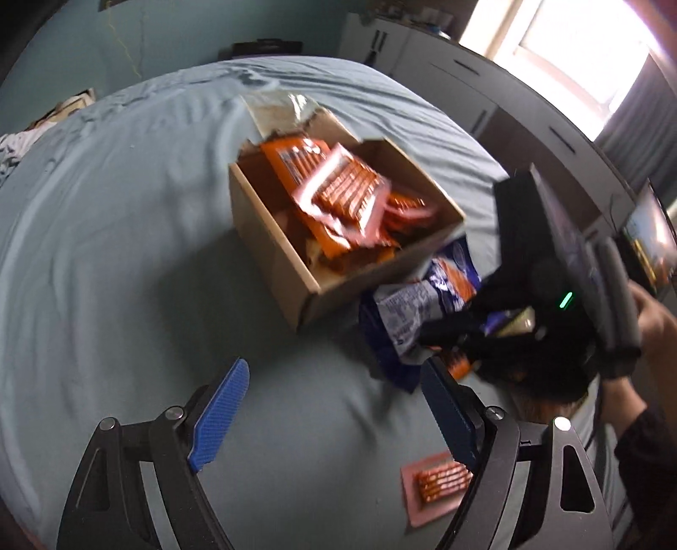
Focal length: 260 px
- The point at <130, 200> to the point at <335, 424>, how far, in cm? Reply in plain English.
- A string stretched from the point at <130, 200> to the point at <335, 424> would measure 31.7 cm.
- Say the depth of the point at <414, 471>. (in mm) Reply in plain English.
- The z-distance from the camera to the point at <414, 471> is 171 mm.
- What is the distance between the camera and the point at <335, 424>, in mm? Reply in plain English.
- The depth of the point at <335, 424> is 180 mm.
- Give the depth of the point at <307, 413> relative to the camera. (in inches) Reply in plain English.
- The distance between the lens and the point at <307, 413> is 7.1 in.
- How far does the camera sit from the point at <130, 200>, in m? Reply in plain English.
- From the lens, the point at <130, 200> is about 0.221 m away.
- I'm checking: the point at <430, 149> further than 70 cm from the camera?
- no
